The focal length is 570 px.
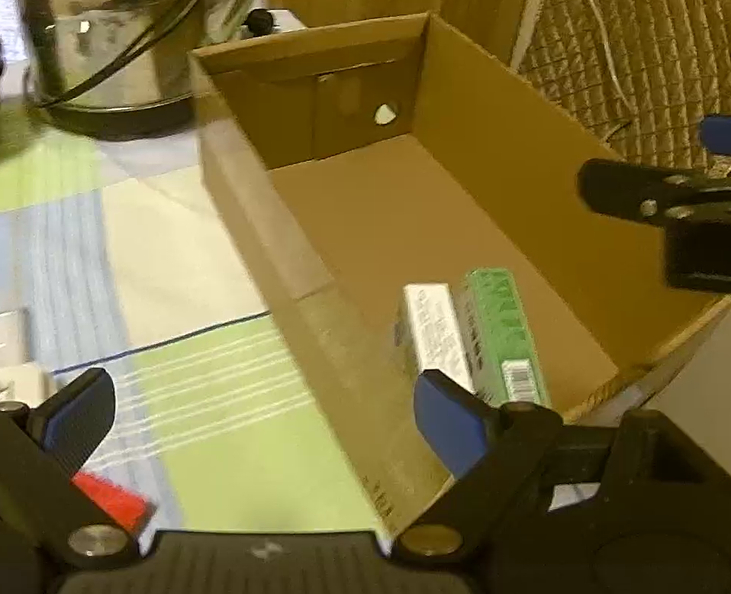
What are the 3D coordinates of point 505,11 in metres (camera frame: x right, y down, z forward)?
(0.269, -0.497, 0.910)

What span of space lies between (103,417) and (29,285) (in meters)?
0.31

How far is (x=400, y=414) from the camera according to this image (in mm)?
230

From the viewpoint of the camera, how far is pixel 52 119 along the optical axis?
0.48m

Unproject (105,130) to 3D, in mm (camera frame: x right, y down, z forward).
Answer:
(-238, -154, 471)

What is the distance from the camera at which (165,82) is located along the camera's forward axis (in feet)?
1.49

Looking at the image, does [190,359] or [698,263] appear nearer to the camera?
[698,263]

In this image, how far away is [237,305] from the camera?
39.2cm

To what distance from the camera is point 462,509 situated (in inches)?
2.87

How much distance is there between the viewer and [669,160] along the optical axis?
2.285ft

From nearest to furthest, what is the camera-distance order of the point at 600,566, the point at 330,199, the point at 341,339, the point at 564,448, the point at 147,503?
the point at 600,566
the point at 564,448
the point at 341,339
the point at 147,503
the point at 330,199

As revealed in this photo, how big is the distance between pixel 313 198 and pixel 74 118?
241 millimetres

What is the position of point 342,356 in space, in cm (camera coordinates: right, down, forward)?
(-1.0, 2.9, 27.2)

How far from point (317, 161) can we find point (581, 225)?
0.781ft

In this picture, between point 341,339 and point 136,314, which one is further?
point 136,314

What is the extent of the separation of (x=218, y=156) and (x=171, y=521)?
0.787 ft

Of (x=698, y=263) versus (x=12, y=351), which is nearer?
(x=698, y=263)

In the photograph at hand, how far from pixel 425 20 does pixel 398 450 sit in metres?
0.36

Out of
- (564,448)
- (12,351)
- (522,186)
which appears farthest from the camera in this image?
(522,186)

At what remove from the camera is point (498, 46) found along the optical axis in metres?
0.96

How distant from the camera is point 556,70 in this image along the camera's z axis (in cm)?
82.8

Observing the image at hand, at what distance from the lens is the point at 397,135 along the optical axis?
0.53m

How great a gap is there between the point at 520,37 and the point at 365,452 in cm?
91.5
